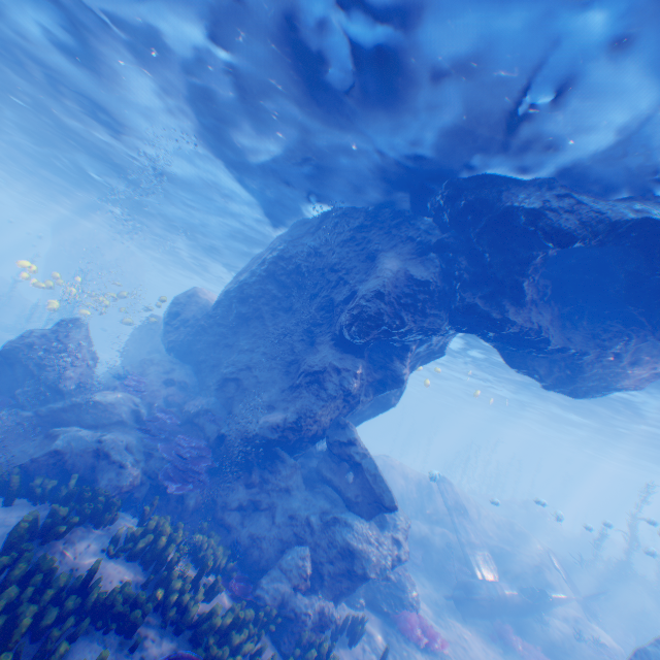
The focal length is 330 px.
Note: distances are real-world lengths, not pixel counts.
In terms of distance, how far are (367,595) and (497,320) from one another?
33.5ft

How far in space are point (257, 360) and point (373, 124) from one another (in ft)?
29.2

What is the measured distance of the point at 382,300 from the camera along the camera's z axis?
32.1 ft

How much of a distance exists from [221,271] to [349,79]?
27.8m

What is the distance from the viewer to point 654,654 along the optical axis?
922 cm

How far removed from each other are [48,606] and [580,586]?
28550 millimetres

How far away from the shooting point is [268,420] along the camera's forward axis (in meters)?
10.7

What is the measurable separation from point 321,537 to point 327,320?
6980 mm

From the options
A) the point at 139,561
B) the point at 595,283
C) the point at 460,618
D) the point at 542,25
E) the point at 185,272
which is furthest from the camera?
the point at 185,272

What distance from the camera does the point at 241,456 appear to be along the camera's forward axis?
35.1 ft

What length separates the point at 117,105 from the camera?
11.9 metres

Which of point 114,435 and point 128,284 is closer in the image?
point 114,435

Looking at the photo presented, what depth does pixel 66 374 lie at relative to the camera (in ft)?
38.1

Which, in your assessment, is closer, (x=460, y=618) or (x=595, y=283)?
(x=595, y=283)

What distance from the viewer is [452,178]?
878 cm

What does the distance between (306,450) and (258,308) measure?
5994 millimetres

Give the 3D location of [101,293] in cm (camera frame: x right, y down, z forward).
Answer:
(-2747, -440, 3969)

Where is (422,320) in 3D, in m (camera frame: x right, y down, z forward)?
(2.91, -0.31, 10.42)

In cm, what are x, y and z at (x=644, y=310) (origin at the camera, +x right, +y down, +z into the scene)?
(767, -47, 806)

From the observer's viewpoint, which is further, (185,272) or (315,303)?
(185,272)

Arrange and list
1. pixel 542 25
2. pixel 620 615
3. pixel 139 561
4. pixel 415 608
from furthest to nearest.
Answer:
pixel 620 615, pixel 415 608, pixel 139 561, pixel 542 25

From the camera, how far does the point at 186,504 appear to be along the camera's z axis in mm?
9797

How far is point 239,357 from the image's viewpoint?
44.4ft
